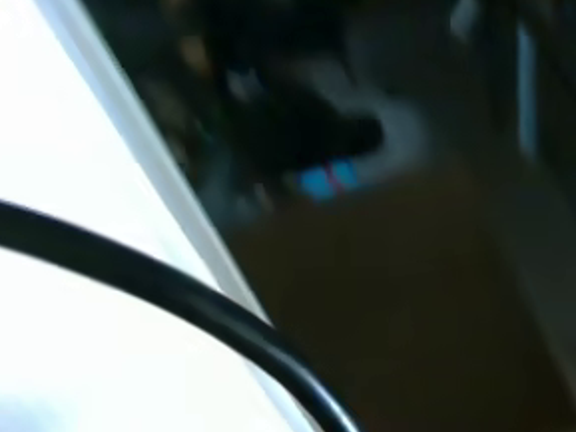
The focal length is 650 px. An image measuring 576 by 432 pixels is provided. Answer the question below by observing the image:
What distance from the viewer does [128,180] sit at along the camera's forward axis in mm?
447

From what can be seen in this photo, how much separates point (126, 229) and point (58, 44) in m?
0.138

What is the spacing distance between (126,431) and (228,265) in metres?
0.233

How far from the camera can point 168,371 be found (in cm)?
60.3

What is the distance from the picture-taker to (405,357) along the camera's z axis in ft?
4.083

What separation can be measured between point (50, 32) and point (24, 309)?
0.228 m

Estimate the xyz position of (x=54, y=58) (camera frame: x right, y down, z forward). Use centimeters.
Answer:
(-12.6, -8.6, 38.5)

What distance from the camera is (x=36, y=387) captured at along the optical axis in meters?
0.586

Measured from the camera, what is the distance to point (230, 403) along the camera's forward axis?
665 mm

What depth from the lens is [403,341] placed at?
1270 millimetres

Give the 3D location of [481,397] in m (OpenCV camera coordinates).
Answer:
(0.357, 0.335, 1.139)

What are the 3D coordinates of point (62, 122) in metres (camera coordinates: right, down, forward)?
(-0.130, -0.054, 0.410)

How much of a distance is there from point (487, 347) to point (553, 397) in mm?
159

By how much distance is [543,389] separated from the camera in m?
1.111

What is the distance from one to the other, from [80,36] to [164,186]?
11.8 cm

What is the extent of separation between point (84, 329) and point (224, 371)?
0.465 feet

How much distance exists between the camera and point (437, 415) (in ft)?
3.758

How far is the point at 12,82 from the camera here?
38.8cm
